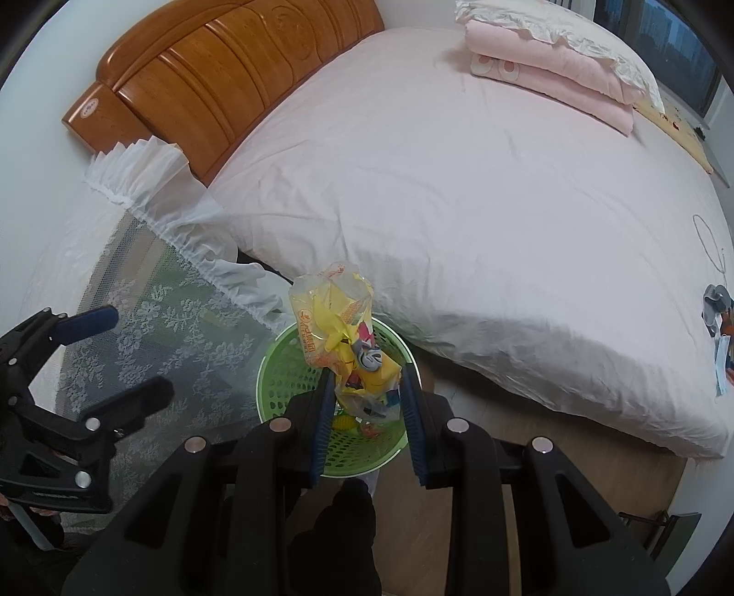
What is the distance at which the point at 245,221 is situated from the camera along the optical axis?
60.3 cm

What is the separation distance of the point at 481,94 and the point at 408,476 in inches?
49.66

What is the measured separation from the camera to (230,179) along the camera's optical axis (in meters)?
0.665

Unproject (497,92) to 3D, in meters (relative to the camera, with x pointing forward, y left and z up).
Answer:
(0.654, -0.428, 0.680)

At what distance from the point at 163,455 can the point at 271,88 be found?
1.061m

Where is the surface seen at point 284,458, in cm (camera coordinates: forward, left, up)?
(6.7, 2.2, -4.3)

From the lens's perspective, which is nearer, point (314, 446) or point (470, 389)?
point (314, 446)

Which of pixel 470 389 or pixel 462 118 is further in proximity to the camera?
pixel 470 389

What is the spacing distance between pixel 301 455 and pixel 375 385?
5.1 centimetres

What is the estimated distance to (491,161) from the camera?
1.797 ft

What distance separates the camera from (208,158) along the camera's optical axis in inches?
25.80

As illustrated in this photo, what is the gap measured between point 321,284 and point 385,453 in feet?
1.159

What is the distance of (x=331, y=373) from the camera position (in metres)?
0.108

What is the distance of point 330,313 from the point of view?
0.112 metres

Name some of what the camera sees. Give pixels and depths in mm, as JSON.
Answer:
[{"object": "yellow plastic snack bag", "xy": [336, 331], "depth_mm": 109}]

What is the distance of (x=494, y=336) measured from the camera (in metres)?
0.456

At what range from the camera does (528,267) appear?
44.8cm

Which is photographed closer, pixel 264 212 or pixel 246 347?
pixel 246 347
